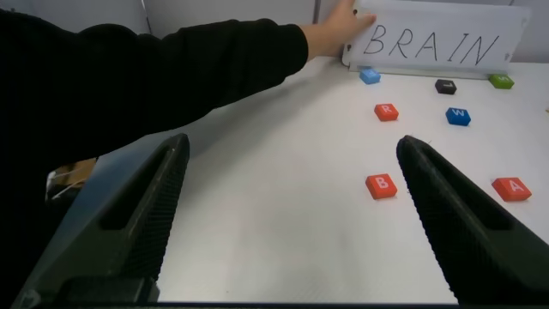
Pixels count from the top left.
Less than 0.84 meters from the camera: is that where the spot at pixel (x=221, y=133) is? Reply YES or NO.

YES.

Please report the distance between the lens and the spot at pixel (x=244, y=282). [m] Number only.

0.29

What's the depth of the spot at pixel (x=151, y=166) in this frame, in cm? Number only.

10

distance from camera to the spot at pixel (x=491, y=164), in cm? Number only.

42

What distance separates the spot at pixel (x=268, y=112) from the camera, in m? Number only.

0.49

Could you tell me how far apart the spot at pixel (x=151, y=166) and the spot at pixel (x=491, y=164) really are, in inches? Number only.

20

